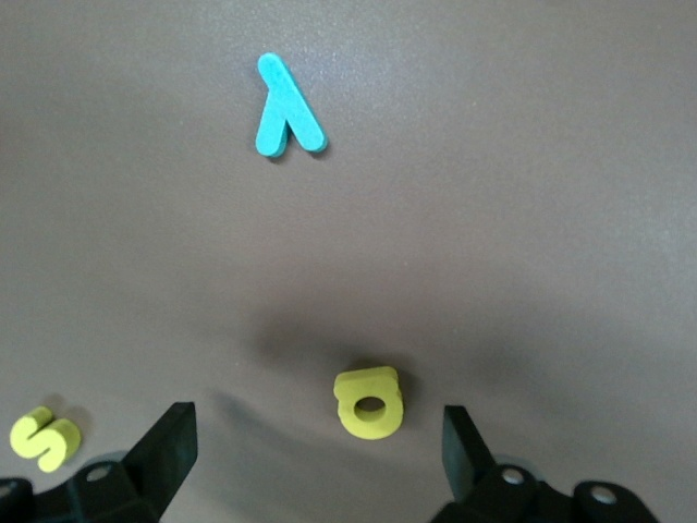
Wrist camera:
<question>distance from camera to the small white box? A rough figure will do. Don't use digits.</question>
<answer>No small white box visible.</answer>
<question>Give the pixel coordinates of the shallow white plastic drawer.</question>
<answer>Not in this picture.</answer>
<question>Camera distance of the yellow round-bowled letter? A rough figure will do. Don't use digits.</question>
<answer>Sixteen centimetres.</answer>
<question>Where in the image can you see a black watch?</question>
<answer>Black watch not visible.</answer>
